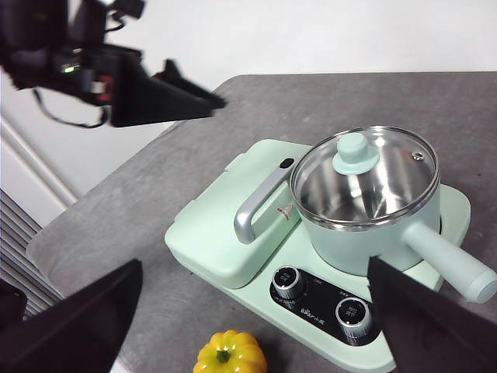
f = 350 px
- Is the lid @ x=368, y=176 beyond where the jaws end up after a 48 cm advance along their pointing direction? (yes/no)
- No.
- What's the left-right separation from the fingertips to the lid @ x=368, y=176? Measure in centimetres.
- Approximately 11.9 cm to the right.
